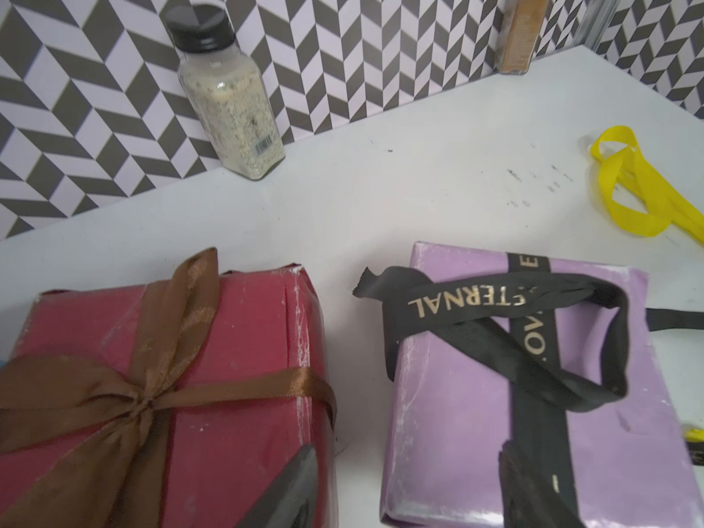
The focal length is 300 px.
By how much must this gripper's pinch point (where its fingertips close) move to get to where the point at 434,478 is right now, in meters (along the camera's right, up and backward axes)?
(0.022, -0.030, -0.024)

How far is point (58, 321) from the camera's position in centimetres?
15.9

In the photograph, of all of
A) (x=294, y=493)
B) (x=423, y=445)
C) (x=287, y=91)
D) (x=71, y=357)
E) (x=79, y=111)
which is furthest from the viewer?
(x=287, y=91)

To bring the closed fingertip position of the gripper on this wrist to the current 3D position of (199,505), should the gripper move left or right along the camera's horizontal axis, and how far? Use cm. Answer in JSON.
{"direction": "left", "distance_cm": 7.0}

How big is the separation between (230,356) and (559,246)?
29.3cm

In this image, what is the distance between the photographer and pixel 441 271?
172 mm

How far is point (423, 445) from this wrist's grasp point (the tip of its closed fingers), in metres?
0.043

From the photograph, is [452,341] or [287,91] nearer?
[452,341]

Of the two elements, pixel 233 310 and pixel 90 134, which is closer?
pixel 233 310

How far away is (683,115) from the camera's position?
38.3 centimetres

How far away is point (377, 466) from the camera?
18.1 centimetres

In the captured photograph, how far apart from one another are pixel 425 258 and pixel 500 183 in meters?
0.201

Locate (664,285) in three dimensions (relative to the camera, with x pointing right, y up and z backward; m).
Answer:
(0.289, -0.018, -0.238)

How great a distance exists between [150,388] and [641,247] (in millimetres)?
400

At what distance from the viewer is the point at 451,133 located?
37.3 cm

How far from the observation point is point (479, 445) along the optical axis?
121mm

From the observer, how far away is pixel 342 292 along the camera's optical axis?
0.257m

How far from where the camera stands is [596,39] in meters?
0.487

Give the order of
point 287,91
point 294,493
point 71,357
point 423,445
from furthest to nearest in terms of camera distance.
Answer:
point 287,91 > point 71,357 > point 423,445 > point 294,493

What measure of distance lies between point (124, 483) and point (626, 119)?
60.1 cm

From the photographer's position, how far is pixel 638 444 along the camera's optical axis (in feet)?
0.379

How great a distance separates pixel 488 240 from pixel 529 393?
17.3 centimetres

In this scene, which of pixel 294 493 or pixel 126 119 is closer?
pixel 294 493

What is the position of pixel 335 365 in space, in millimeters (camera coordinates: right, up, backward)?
(-10, -71, -218)

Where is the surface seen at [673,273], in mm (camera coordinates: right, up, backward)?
(305, -7, -244)

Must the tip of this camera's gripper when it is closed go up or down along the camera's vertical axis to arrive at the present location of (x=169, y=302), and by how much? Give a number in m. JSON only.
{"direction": "up", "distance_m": 0.037}

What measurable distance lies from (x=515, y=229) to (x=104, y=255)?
0.393 m
